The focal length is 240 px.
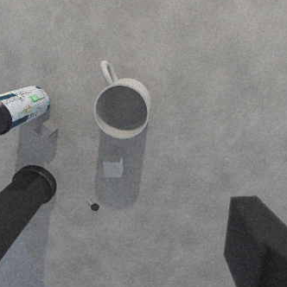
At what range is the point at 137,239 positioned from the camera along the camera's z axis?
0.558 m

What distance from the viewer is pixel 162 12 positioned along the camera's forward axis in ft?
1.283

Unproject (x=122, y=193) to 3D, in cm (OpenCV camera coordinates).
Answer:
(-4.7, 11.3, 51.5)

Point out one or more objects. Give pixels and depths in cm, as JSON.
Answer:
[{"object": "cube", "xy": [113, 166], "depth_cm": 45.5}, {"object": "mug", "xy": [121, 105], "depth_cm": 44.3}, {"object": "block", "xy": [46, 129], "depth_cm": 44.1}, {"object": "can", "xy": [10, 109], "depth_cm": 33.2}, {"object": "key", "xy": [93, 205], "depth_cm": 52.5}]

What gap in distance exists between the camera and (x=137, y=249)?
56.8 cm

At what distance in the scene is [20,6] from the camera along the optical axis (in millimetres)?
400

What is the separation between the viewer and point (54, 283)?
62.5cm

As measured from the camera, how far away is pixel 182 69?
0.419 m

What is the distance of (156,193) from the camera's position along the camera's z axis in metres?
0.510

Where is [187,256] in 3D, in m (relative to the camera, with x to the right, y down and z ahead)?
(0.109, 0.280, 0.568)

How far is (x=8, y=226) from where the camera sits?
357 mm

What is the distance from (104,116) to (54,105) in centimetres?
11.1
